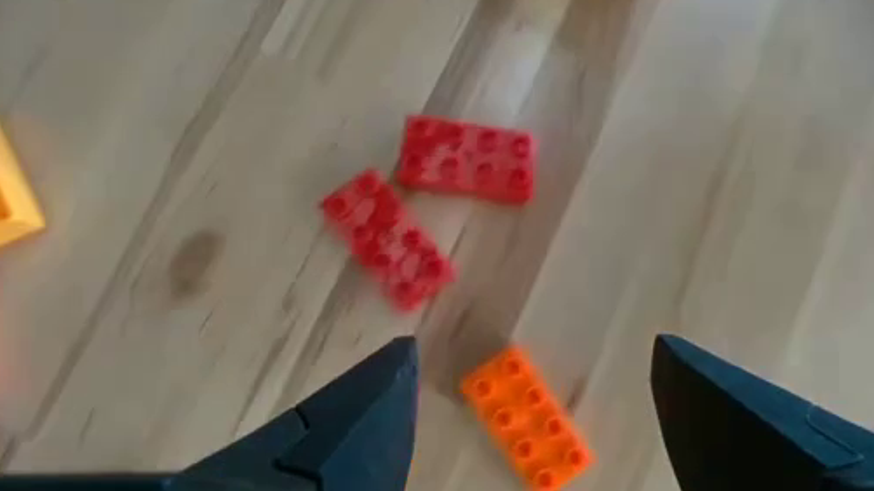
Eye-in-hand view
the orange block @ (526,418) grip opening:
3.2cm.
the orange block @ (526,418) longest dimension:
6.4cm.
depth to the orange block @ (526,418):
25.1cm.
